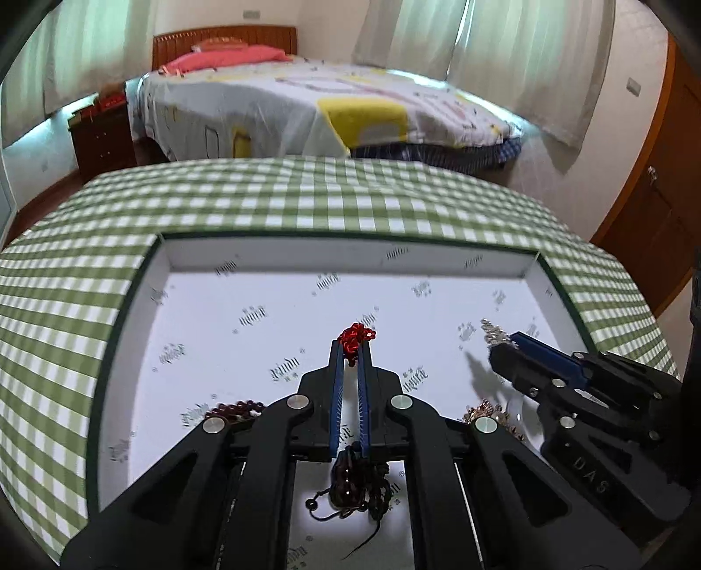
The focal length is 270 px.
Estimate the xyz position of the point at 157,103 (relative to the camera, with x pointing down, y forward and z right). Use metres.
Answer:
(-0.874, 0.836, -0.942)

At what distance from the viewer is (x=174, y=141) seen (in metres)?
0.82

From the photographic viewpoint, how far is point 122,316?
0.11 meters

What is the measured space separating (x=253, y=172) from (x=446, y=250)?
0.24 m

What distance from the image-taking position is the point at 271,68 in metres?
0.89

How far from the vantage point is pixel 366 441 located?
0.223ft

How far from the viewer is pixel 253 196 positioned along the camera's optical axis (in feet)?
0.84

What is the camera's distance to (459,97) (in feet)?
3.59

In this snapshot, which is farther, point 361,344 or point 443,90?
point 443,90

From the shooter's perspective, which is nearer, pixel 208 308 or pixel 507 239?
pixel 208 308

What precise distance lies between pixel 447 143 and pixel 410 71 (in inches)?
47.27

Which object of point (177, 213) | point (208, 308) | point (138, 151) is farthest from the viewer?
point (138, 151)

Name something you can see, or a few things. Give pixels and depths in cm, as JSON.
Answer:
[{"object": "tray", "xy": [132, 307], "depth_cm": 12.2}, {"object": "red knot", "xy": [357, 336], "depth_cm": 12.4}]

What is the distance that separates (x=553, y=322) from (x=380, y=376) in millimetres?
204

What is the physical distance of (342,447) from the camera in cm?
12.2

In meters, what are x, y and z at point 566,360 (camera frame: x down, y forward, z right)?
(0.042, 0.106, 0.116)

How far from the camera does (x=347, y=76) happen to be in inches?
29.88

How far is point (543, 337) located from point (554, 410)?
0.14 metres
